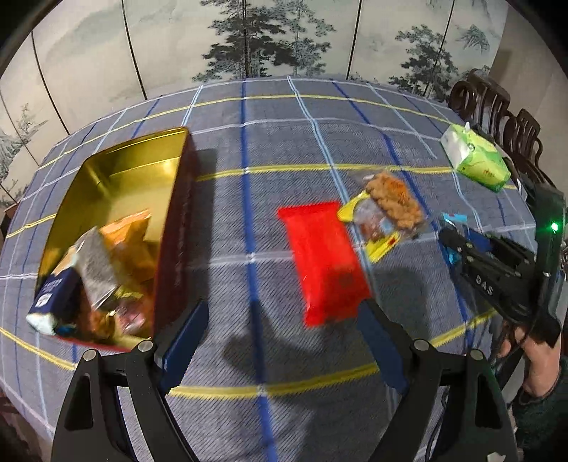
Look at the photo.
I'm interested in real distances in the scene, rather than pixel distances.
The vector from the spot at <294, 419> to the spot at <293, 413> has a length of 0.2 inches.
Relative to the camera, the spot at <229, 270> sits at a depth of 7.1 inches.
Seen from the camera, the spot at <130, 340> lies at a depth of 5.6 inches.
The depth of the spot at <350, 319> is 6.4 inches.
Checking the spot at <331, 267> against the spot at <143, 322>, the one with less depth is the spot at <143, 322>.
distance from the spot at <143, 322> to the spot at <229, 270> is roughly 3.3 inches
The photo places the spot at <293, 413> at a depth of 4.9 inches.
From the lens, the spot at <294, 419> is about 4.8 inches away.
